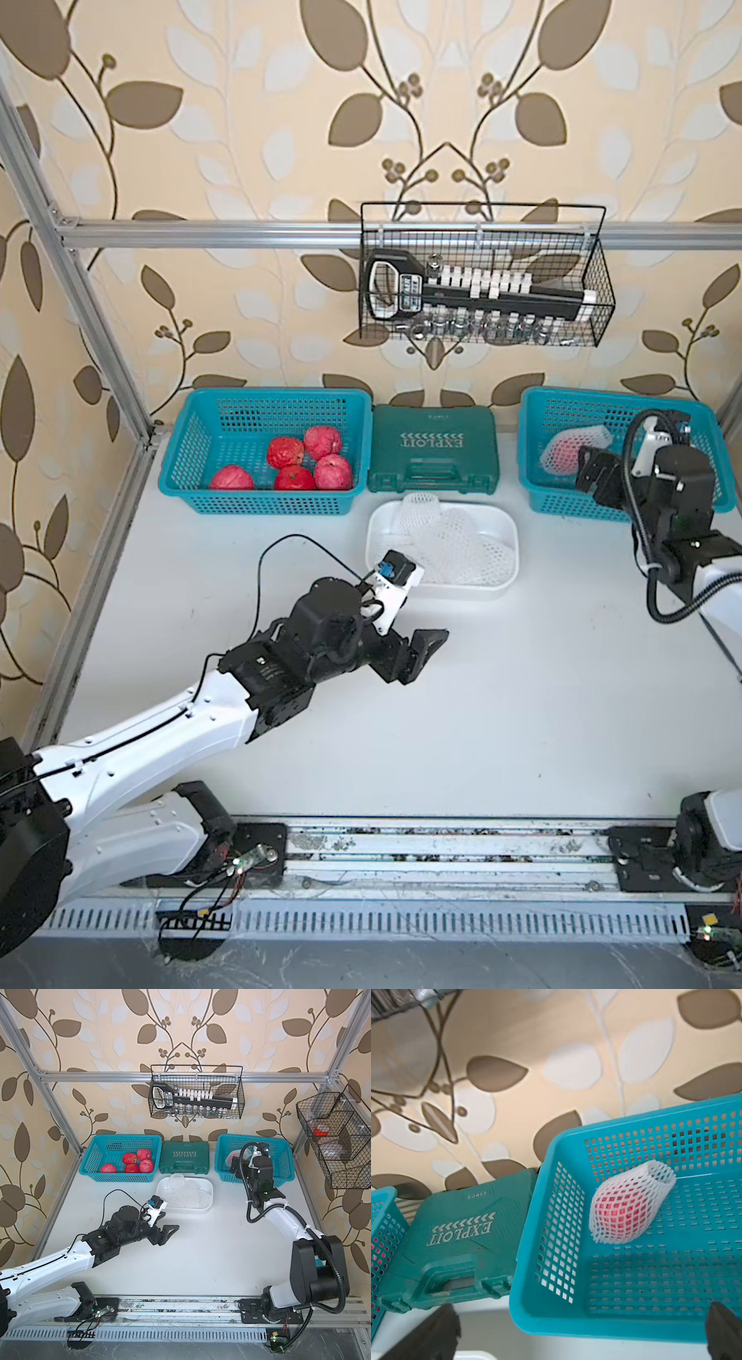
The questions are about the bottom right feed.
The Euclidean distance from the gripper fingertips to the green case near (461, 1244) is 13.2 inches.
